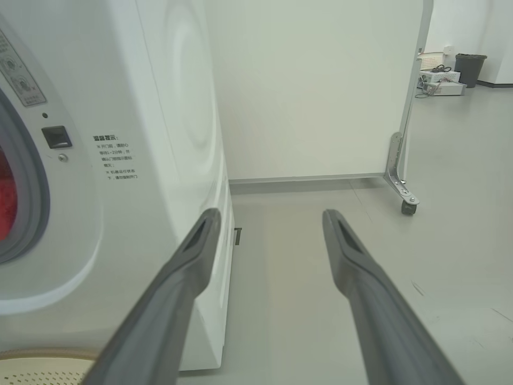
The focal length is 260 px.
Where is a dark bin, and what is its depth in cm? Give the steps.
Location: (468, 62)
Endpoints: (455, 63), (479, 72)
Apparent size = √((479 − 455)² + (72 − 63)²) = 26 px
Actual size ≈ 31.6 cm
Depth = focal length × actual size / apparent size = 260 × 31.6 / 26 = 316.0 cm
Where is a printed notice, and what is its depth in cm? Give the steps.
Location: (115, 154)
Endpoints: (111, 134), (119, 181)
Apparent size = √((119 − 111)² + (181 − 134)²) = 48 px
Actual size ≈ 4.5 cm
Depth = focal length × actual size / apparent size = 260 × 4.5 / 48 = 24.4 cm
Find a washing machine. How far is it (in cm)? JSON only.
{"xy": [75, 81], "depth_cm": 20.8}
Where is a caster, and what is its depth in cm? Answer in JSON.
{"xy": [407, 207], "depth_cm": 90.1}
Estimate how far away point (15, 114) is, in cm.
23.7
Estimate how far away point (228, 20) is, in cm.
73.1
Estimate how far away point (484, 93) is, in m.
2.810
